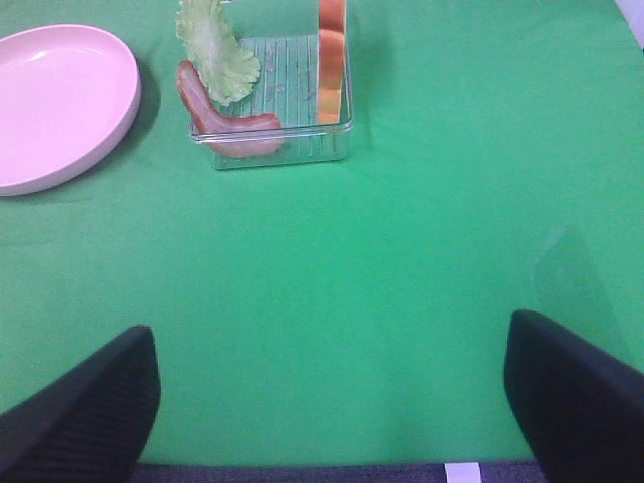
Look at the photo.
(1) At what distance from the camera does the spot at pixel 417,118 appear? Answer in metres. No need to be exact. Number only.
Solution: 0.45
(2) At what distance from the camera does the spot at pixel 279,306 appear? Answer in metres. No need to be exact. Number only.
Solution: 0.37
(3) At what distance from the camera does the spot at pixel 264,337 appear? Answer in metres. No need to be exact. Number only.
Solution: 0.36
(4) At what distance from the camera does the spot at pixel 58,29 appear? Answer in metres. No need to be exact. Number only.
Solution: 0.52
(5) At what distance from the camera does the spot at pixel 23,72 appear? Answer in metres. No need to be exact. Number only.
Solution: 0.52
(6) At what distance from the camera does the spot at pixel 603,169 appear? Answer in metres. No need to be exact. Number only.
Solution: 0.41
